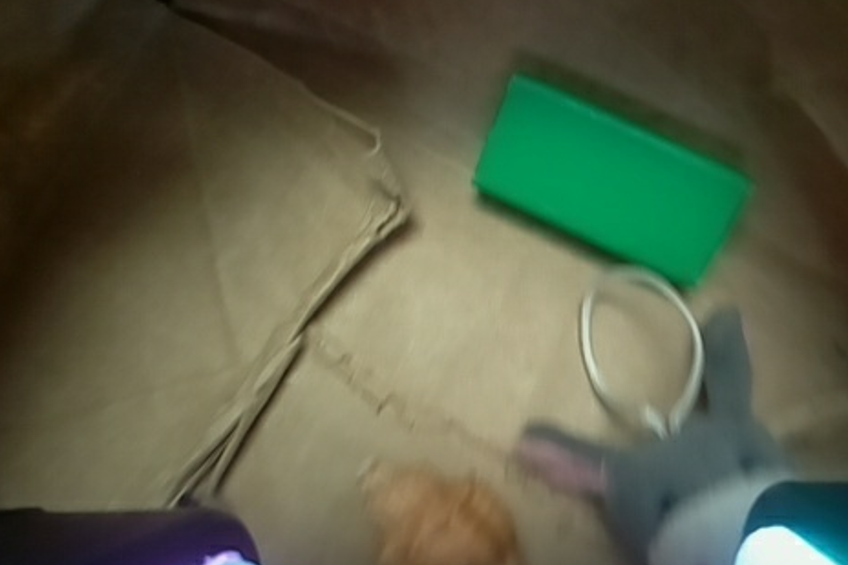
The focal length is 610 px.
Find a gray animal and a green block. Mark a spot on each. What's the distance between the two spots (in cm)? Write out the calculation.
Gray animal: pixel (695, 479), depth: about 11.5 cm
Green block: pixel (613, 178), depth: about 14.0 cm
Gap in the image plane: about 6.5 cm
Depth gap = 14.0 - 11.5 = 2.5 cm
Straight-line distance = sqrt(gap in the image plane^2 + depth gap^2) = sqrt(6.5^2 + 2.5^2) = 7.0 cm
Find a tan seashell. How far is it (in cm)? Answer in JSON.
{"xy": [450, 554], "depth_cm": 11.9}
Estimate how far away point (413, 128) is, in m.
0.158
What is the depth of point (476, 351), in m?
0.152
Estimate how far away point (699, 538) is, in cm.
10.6
